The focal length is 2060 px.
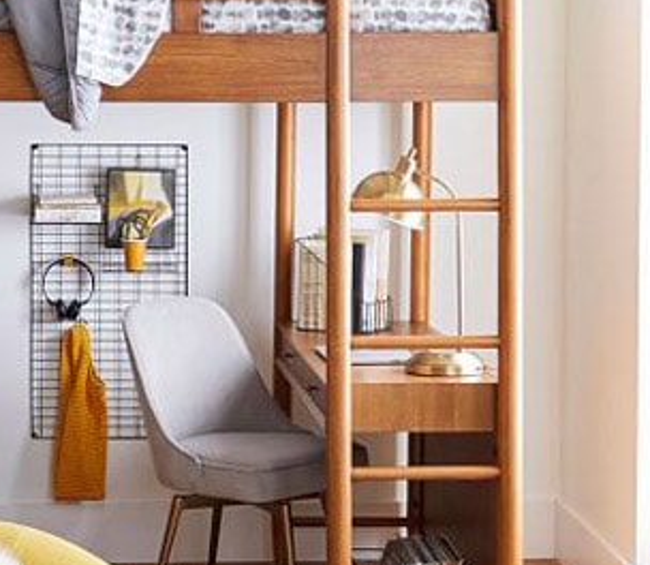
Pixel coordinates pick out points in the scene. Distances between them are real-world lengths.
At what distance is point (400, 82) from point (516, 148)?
0.30 meters

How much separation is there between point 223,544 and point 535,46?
1.72 m

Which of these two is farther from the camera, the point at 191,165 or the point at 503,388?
the point at 191,165

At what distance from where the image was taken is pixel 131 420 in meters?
6.03

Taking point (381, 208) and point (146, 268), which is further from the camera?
point (146, 268)

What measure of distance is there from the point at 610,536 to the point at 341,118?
65.6 inches

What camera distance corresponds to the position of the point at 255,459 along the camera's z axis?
16.4 ft

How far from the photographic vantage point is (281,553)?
5309 millimetres

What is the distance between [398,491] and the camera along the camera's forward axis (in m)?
6.07

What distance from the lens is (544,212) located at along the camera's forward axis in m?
6.11

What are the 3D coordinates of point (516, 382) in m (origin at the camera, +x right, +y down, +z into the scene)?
(0.43, 0.22, 4.61)

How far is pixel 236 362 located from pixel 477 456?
3.22 feet

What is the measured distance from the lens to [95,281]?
236 inches

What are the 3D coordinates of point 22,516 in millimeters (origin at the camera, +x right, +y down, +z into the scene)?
(-889, 689, 6006)

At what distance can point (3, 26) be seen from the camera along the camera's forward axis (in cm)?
442

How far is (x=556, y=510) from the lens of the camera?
6163mm

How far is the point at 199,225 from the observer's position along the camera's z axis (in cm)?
602

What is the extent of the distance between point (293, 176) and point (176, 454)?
119 centimetres

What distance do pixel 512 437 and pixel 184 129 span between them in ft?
5.86

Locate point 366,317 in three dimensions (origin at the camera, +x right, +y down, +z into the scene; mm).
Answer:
(101, 86, 5018)

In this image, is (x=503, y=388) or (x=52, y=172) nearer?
(x=503, y=388)
